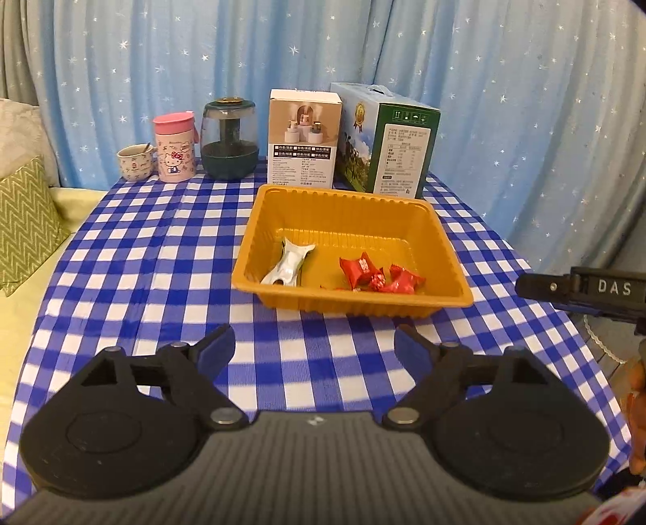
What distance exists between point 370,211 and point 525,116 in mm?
716

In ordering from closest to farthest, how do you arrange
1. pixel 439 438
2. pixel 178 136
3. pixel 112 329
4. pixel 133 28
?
pixel 439 438 → pixel 112 329 → pixel 178 136 → pixel 133 28

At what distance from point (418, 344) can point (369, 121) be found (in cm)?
45.8

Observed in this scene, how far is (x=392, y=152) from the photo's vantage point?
498 mm

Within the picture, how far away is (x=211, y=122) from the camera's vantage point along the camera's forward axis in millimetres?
525

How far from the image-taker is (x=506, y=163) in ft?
2.648

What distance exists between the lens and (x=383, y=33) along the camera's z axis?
61.3 cm

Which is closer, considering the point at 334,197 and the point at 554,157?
the point at 334,197

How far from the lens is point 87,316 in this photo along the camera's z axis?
29.6cm

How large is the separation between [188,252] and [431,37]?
0.792 m

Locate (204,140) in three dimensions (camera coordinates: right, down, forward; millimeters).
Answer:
(-244, -251, 555)

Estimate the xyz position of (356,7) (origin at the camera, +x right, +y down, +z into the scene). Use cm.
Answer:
(8.4, -60.1, 52.1)

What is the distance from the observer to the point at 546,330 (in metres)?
0.367

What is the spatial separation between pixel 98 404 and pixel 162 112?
0.991m

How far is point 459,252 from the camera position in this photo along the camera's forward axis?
48.8 centimetres

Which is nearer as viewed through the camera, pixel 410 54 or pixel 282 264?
pixel 282 264

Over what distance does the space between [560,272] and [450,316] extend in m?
1.004

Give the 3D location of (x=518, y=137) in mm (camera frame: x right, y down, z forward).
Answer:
(623, -389, 750)

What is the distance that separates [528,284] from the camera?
0.620 ft

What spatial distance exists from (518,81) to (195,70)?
947 mm

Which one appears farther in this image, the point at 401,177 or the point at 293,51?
the point at 293,51

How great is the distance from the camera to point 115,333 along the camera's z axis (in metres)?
0.290

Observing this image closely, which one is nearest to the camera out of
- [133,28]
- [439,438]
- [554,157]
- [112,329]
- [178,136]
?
[439,438]
